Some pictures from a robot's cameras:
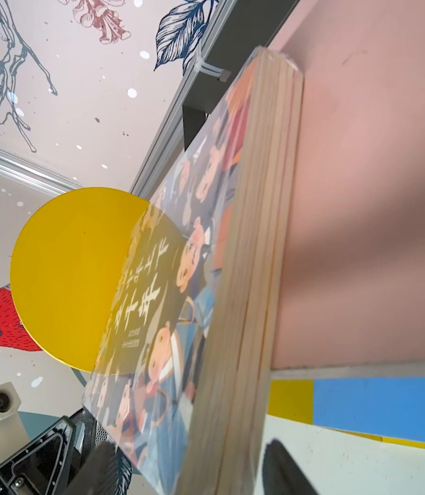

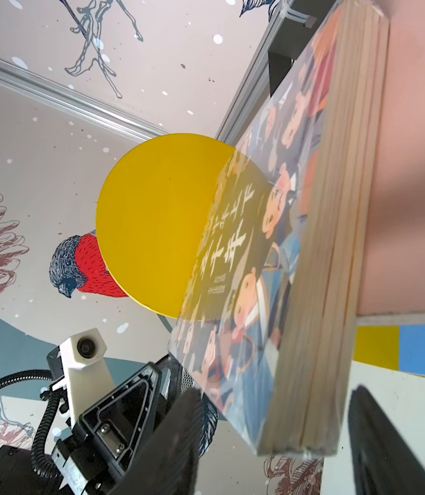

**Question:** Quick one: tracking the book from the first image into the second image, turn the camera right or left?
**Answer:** Right

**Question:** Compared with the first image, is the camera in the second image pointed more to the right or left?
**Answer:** Left

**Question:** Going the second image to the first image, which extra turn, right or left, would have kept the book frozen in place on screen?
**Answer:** Left

